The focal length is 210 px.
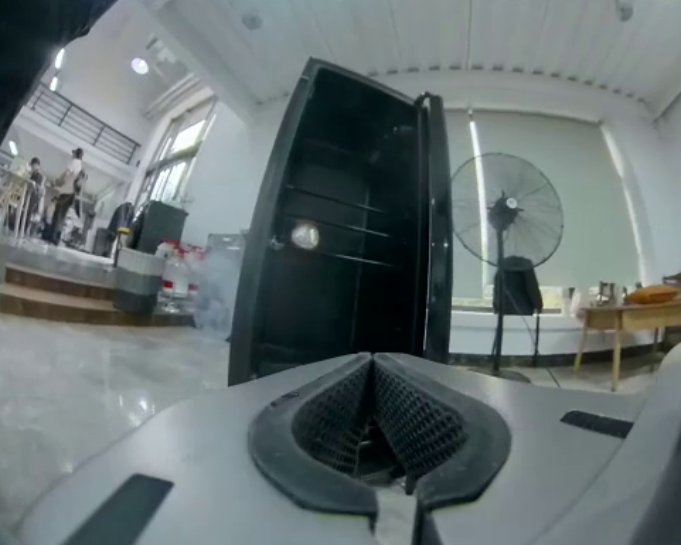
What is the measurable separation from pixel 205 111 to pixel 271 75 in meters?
3.345

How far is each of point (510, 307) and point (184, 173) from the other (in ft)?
17.678

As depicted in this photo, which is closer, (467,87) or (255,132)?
(467,87)

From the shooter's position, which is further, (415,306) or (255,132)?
(255,132)

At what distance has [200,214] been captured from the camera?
8.838ft

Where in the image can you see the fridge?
[334, 227]

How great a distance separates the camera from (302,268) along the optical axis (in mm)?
662

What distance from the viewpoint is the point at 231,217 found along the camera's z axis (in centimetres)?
241.2

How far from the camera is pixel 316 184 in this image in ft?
2.258

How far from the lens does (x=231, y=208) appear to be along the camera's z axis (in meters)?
2.441

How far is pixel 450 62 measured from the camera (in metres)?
1.445

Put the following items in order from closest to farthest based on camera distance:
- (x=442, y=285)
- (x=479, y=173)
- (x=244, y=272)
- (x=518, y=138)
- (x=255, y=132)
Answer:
(x=244, y=272), (x=442, y=285), (x=479, y=173), (x=518, y=138), (x=255, y=132)

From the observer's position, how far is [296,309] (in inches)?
25.74

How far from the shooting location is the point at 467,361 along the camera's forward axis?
1.370 metres

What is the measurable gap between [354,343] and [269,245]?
444 mm

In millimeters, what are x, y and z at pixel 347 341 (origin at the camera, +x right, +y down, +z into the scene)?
(21, 228, 696)

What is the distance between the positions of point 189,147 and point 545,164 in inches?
236.37

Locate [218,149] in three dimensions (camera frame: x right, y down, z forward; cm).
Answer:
(-193.8, -184.4, 281.2)
